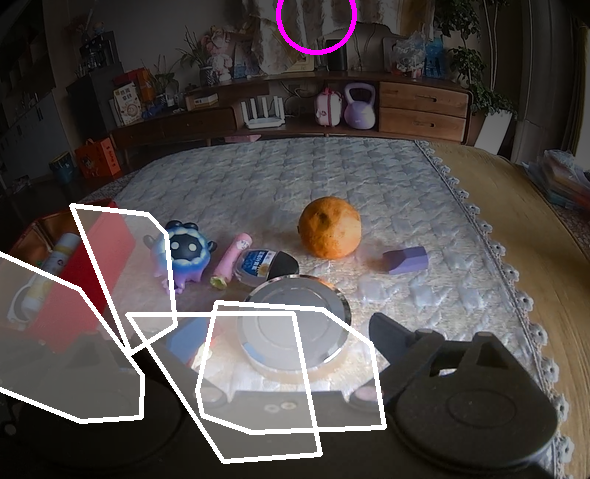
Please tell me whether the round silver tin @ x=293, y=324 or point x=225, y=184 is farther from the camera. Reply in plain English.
Looks like point x=225, y=184.
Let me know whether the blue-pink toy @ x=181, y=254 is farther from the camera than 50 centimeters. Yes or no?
no
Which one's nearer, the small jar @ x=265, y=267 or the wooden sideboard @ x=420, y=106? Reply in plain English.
The small jar, I think.
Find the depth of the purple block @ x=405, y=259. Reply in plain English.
Around 21 centimeters.
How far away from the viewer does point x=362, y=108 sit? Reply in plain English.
I'd say 129 centimeters.
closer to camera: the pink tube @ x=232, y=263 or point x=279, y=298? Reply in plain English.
Point x=279, y=298 is nearer.
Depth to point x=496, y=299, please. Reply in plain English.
About 18 centimeters from the camera.
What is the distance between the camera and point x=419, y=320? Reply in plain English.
Point x=419, y=320 sits about 18 centimeters away.
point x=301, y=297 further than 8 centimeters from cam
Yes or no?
yes
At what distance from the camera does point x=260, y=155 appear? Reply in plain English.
Somewhere near 43 centimeters.
